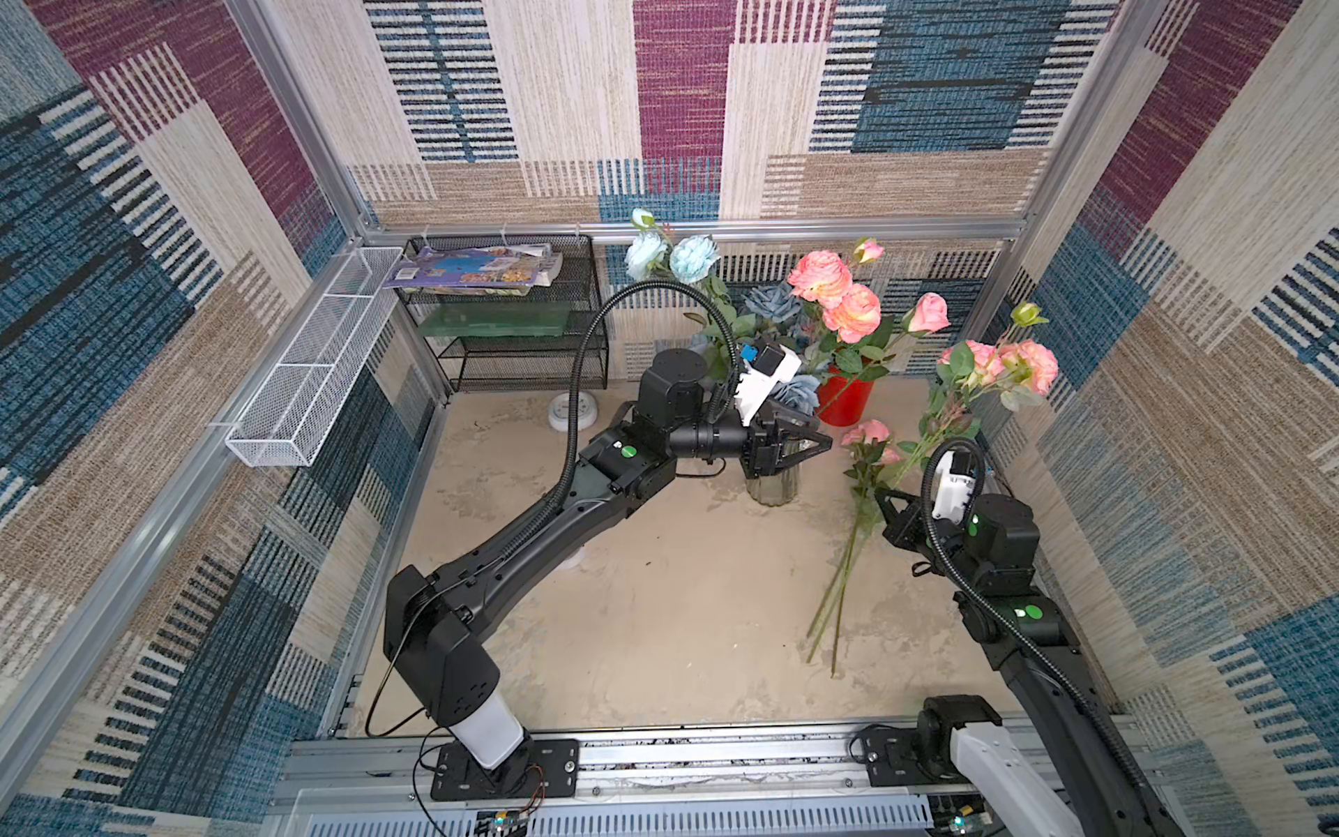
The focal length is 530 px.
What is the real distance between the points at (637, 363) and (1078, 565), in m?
0.919
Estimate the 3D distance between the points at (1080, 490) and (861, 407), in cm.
40.9
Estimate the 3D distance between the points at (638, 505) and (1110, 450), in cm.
75.5
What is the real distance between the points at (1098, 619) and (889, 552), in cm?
45.6
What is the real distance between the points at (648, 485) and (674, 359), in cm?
13.2
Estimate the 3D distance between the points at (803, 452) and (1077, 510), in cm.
60.2
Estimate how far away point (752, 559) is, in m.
0.952
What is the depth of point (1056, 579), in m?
0.940
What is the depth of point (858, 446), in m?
1.055
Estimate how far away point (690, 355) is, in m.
0.553
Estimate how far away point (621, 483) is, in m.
0.517
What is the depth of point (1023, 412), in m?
1.018
